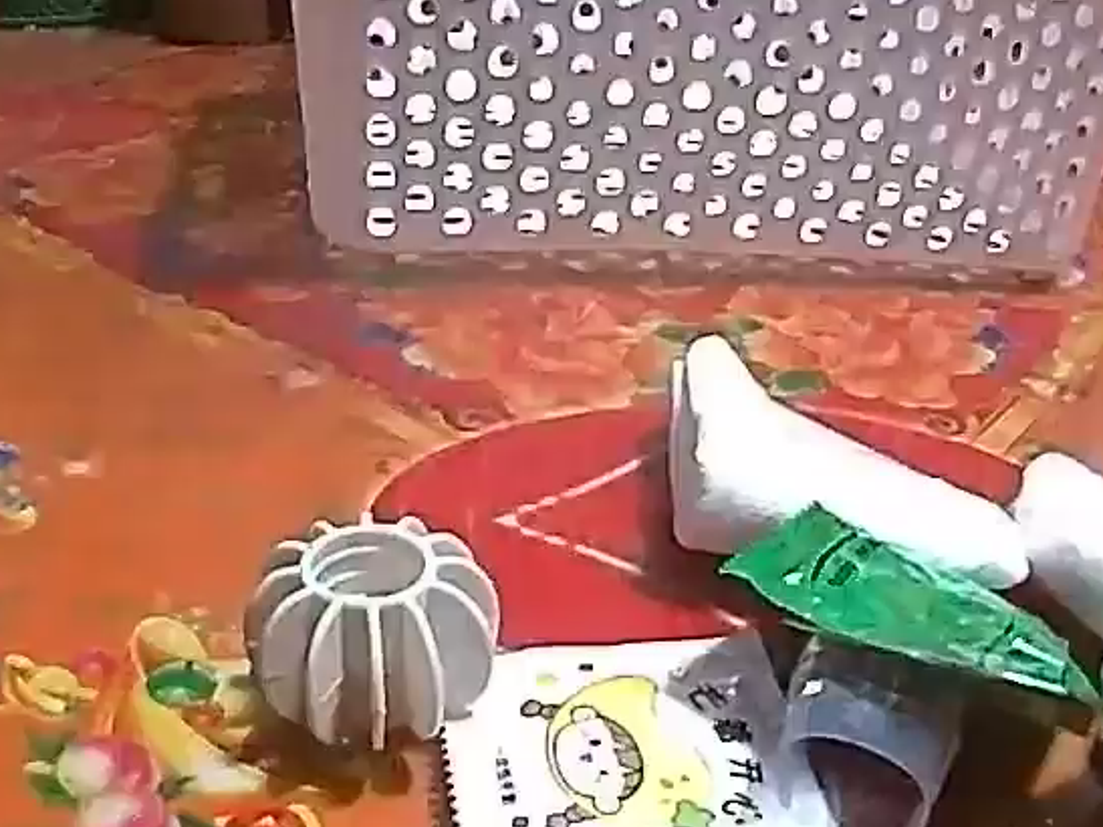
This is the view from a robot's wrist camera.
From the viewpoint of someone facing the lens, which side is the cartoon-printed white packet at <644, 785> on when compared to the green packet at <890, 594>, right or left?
right
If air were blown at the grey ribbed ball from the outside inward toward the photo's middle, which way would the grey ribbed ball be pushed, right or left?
right
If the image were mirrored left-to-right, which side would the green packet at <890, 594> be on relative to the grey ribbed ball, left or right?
left
